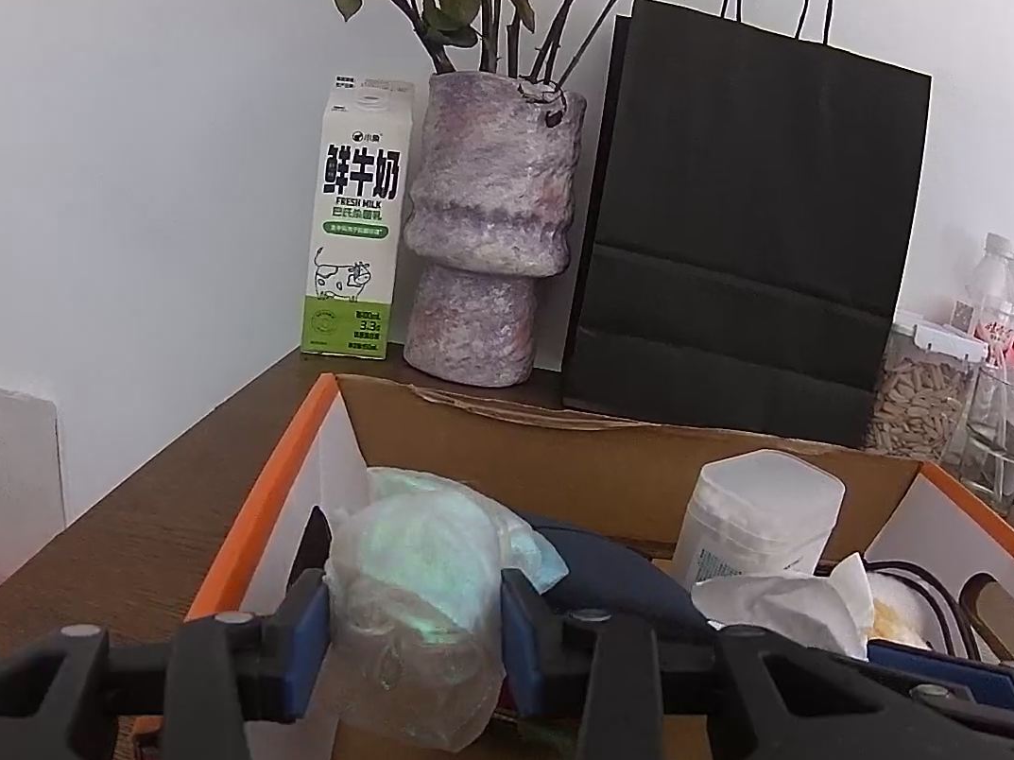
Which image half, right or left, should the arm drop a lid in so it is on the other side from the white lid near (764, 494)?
left
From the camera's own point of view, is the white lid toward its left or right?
right
